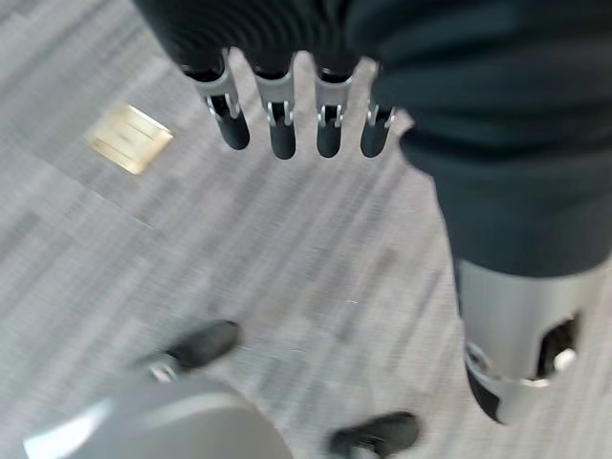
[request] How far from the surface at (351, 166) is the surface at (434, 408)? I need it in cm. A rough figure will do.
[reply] 54 cm
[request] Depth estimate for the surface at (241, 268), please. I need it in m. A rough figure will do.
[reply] 0.60 m
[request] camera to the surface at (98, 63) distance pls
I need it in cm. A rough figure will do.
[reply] 64 cm
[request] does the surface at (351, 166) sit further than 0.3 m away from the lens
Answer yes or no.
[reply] yes
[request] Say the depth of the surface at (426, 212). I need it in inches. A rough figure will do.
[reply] 27 in
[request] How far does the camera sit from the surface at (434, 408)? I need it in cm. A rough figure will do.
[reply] 60 cm
